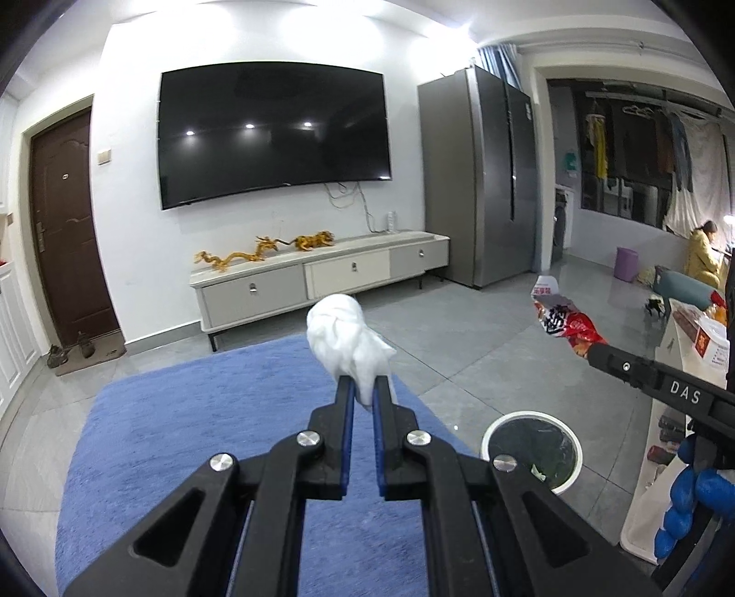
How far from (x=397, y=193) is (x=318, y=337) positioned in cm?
217.8

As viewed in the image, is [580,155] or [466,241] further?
[580,155]

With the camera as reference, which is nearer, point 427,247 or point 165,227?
point 165,227

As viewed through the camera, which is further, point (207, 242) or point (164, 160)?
point (207, 242)

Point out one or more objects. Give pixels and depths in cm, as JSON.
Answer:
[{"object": "grey refrigerator", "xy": [478, 174], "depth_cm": 171.1}, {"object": "wrapper", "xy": [562, 321], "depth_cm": 17.4}, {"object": "blue rug", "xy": [193, 427], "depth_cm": 33.9}, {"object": "crumpled white tissue", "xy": [347, 337], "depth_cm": 13.0}, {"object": "wall-mounted television", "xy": [275, 137], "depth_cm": 140.9}, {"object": "low TV cabinet", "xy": [317, 275], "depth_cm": 163.9}]

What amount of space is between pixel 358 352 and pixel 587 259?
13.776 feet

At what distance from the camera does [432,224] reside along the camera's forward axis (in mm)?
2238

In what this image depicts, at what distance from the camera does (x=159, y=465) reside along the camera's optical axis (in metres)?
0.26

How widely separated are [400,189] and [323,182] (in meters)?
0.70

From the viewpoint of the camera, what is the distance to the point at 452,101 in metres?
1.61

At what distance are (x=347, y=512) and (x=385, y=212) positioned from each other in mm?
2085

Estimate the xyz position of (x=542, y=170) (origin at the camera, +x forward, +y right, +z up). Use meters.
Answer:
(2.013, 1.684, 1.300)

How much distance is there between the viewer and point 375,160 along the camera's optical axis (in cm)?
180.8

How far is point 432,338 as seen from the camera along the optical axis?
1.47 metres

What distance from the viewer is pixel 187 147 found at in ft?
3.78

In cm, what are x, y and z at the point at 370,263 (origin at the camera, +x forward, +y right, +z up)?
(181.2, 4.7, 29.6)

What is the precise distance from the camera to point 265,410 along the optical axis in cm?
38.2

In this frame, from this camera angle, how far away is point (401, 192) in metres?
2.10
